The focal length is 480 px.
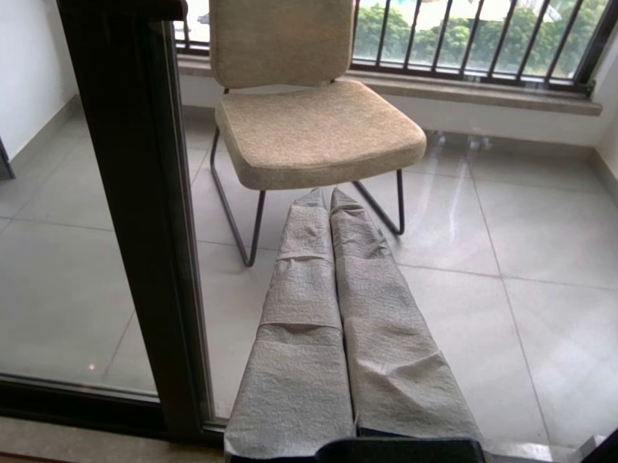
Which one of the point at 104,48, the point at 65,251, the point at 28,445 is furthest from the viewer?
the point at 65,251

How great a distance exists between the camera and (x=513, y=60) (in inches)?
79.08

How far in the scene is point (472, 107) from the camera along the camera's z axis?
2.016 m

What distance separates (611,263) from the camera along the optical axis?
1681mm

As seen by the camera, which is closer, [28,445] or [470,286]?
[28,445]

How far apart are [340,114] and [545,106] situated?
3.199ft

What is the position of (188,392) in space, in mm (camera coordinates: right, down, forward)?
(-246, 332, 950)

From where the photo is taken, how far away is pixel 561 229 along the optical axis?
179.0cm

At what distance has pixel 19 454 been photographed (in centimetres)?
102.9

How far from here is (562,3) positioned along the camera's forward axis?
185.1 centimetres

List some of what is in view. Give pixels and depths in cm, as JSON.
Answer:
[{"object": "chair", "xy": [300, 89], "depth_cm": 173.1}]

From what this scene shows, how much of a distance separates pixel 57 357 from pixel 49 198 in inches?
27.04

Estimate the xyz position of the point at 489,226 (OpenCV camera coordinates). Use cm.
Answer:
(66.8, -1.5, 177.2)

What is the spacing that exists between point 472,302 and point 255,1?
119.3 centimetres

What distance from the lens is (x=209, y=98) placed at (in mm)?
2016

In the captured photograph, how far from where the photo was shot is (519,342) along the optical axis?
4.641ft

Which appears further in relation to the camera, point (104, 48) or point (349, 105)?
point (349, 105)

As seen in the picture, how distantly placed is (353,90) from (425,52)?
50.0cm
